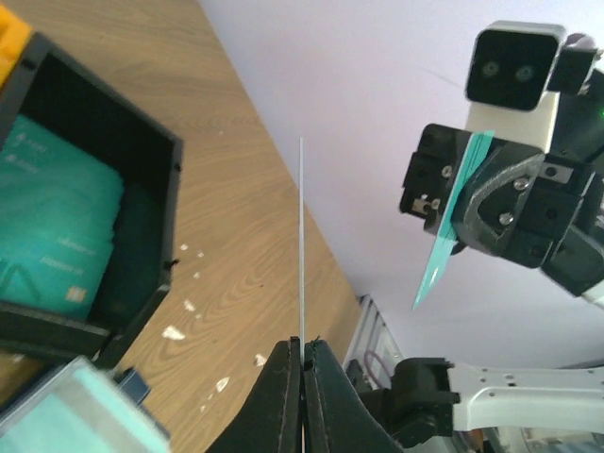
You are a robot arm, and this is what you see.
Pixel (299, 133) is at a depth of seventy-one centimetres.
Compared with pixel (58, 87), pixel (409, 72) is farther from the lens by thirty-seven centimetres.
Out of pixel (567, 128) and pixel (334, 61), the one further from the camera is pixel (334, 61).
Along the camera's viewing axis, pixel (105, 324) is twenty-four centimetres out.
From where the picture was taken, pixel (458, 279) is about seventy centimetres away.
